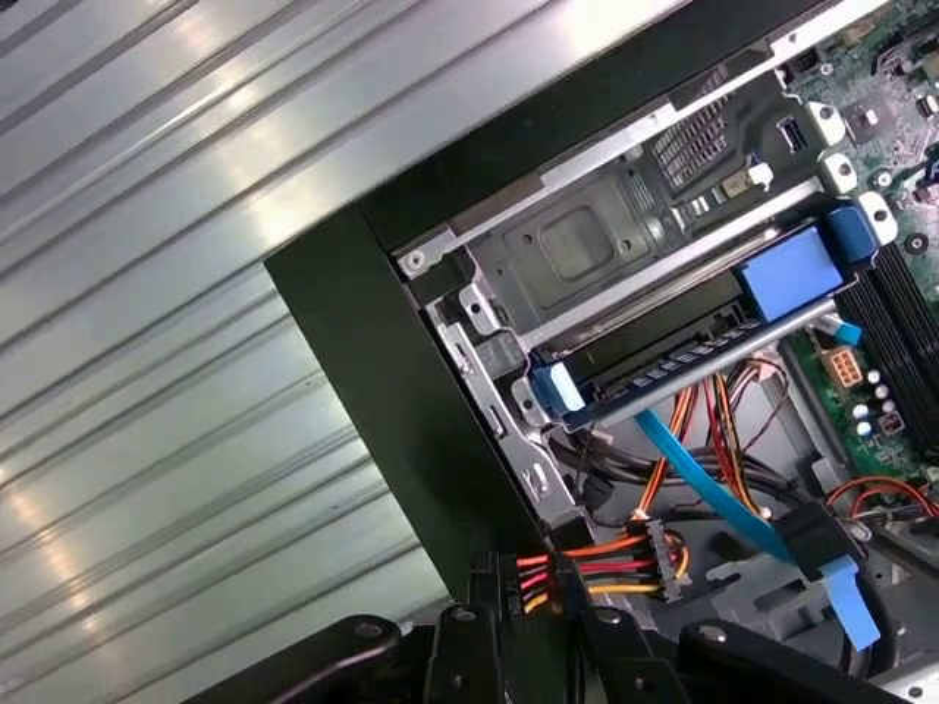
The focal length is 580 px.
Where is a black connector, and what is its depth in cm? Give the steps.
Pixel: (816, 539)
Endpoints: (794, 557), (844, 527)
Size in the image = sqrt((844 - 794)**2 + (557 - 527)**2) = 58 px
Real size ~ 1.4 cm
Distance = focal length * real size / size in the image = 580 * 1.4 / 58 = 14.0 cm
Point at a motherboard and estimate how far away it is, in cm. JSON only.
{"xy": [875, 72], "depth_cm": 29.6}
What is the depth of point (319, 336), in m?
0.18
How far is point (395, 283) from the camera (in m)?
0.18
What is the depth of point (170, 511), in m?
0.38
